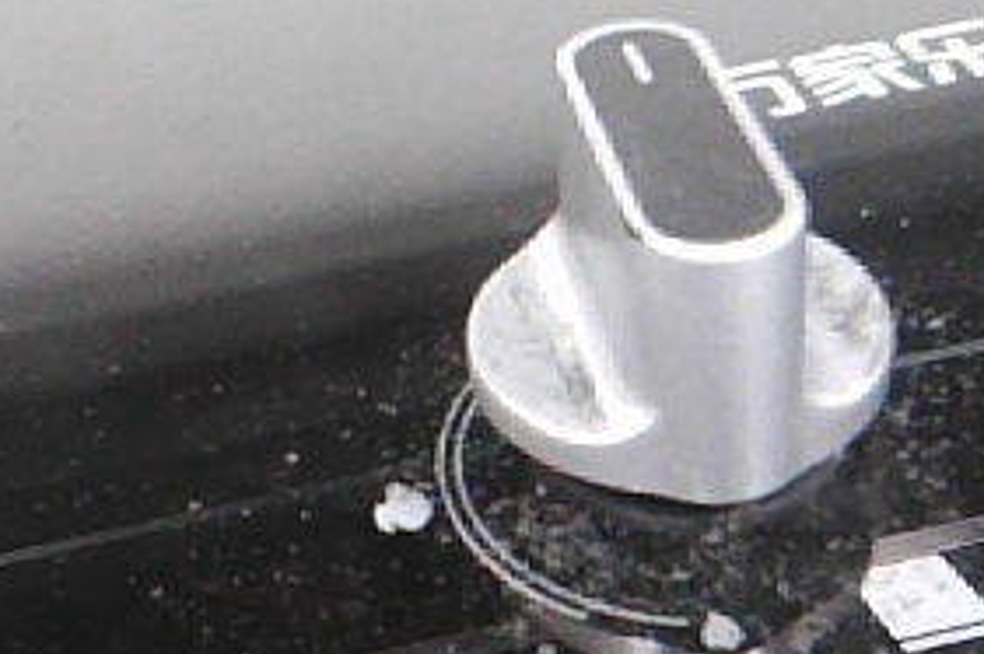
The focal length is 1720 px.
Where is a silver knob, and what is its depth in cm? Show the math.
Location: (684, 351)
Edge pixels: (631, 486), (755, 122)
Span in pixels = √((755 − 631)² + (486 − 122)²) = 385 px
Physical span ≈ 3.7 cm
Depth = focal length × physical span ÷ span in pixels = 1720 × 3.7 ÷ 385 = 16.5 cm
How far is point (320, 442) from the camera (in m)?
0.200
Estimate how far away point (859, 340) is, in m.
0.173
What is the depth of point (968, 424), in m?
0.188
